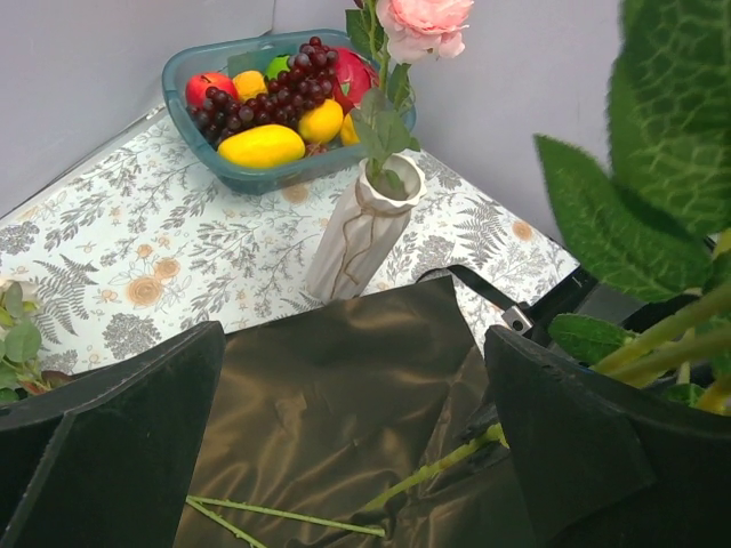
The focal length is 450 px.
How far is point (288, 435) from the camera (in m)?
0.529
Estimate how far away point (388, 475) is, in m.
0.541
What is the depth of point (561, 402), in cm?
9.4
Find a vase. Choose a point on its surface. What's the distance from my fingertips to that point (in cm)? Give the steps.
Where the fingertips would meet: pixel (352, 332), depth ≈ 14.9 cm
Vase: pixel (369, 222), depth ≈ 45.5 cm
Forward = object depth − fingertip depth = 45.5 − 14.9 = 30.6 cm
Right of the fingertips ≈ 1.5 cm
Down from the fingertips ≈ -7.5 cm
Distance = √(forward² + right² + down²) = √(30.6² + 1.5² + (-7.5)²) = 31.5 cm
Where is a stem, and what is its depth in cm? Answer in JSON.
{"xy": [377, 531], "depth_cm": 50.8}
